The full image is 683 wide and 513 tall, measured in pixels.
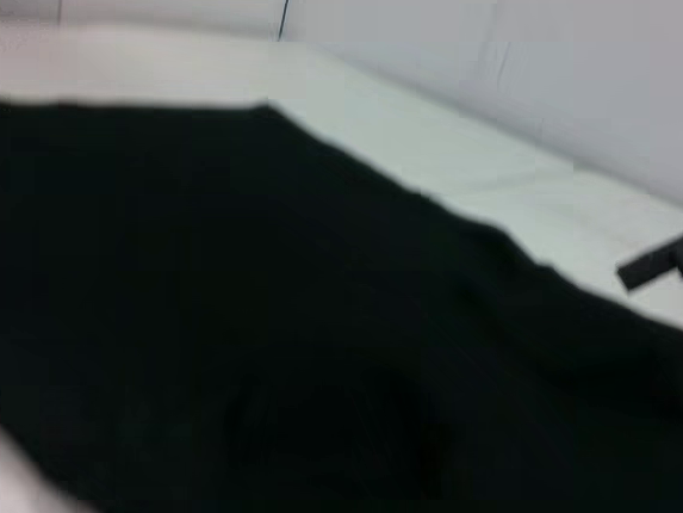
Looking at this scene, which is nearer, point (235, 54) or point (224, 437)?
point (224, 437)

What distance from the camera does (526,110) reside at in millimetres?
1064

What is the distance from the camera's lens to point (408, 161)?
0.819m

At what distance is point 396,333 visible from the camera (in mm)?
460

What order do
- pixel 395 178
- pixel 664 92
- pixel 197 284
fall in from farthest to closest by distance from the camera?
pixel 664 92
pixel 395 178
pixel 197 284

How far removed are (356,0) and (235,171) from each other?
0.664m

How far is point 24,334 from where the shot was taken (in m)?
0.368

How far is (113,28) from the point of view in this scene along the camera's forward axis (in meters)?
1.011

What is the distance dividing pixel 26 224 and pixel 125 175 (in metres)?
0.120

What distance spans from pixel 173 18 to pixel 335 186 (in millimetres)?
588

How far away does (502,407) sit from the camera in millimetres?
416

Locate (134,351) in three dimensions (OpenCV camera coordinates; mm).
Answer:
(-107, 49, 376)

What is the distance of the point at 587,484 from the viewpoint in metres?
0.374

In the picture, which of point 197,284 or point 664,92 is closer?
point 197,284

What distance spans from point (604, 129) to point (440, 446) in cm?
74.9

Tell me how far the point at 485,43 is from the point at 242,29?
403 millimetres

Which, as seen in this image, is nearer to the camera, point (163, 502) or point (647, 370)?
point (163, 502)

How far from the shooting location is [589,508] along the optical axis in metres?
0.358

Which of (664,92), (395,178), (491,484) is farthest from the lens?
(664,92)

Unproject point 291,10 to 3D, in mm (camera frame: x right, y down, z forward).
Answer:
(-86, -424, 1253)

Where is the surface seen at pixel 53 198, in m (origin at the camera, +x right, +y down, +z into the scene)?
(-0.201, -0.040, 0.510)

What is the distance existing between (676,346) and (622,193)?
18.67 inches

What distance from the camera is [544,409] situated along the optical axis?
1.398ft
